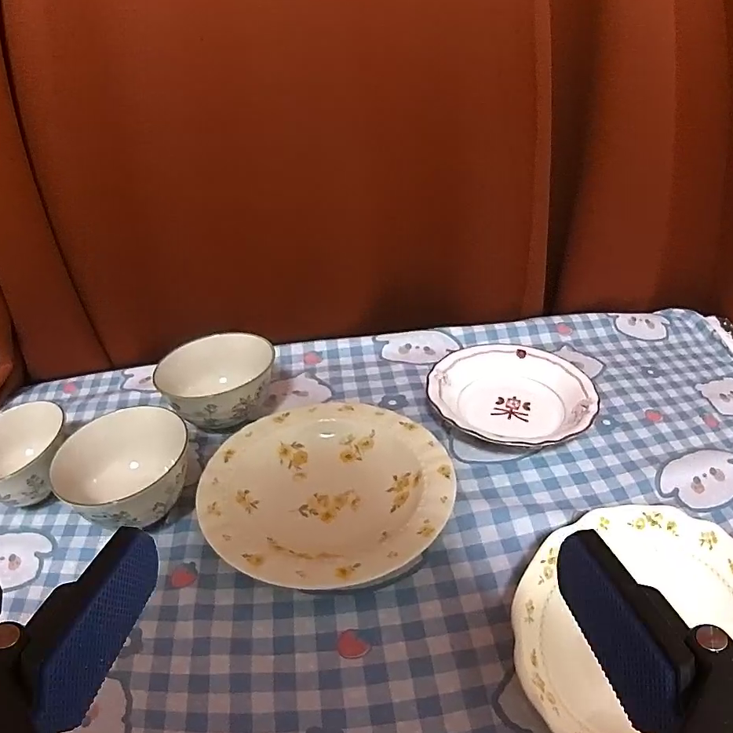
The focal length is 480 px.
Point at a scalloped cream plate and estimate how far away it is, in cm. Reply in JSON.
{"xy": [709, 578], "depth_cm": 26.9}
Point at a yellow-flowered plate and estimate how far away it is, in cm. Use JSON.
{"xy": [330, 496], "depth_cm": 39.2}
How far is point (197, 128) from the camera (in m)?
0.44
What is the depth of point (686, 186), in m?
0.53
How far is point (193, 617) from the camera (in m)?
0.30
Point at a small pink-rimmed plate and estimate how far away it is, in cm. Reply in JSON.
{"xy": [522, 397], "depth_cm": 48.5}
